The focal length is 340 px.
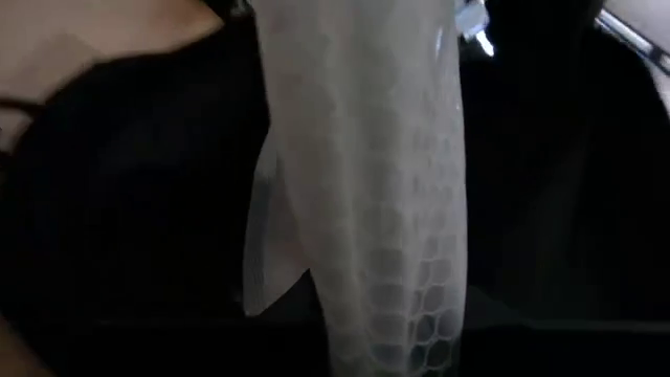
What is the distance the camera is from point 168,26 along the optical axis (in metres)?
0.40

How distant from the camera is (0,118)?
0.22 metres

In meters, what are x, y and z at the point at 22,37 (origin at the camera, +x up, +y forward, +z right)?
(0.116, 0.257, -0.239)

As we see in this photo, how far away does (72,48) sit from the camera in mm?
286

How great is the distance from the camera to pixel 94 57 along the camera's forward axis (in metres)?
0.30

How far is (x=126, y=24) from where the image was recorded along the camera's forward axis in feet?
1.15

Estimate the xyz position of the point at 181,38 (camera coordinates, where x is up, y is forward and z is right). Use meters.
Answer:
(0.187, 0.416, -0.191)

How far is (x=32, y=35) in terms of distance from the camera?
264 mm

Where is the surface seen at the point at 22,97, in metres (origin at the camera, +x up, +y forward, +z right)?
(0.065, 0.236, -0.220)

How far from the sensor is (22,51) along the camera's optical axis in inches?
9.90

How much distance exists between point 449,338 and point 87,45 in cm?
37.6

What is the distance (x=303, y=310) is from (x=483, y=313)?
32mm

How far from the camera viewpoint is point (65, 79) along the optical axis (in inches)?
10.56

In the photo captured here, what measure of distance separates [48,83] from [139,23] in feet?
0.49

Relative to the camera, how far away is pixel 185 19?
44.1 centimetres

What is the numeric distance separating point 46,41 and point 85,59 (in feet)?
0.09

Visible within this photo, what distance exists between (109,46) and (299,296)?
364 mm
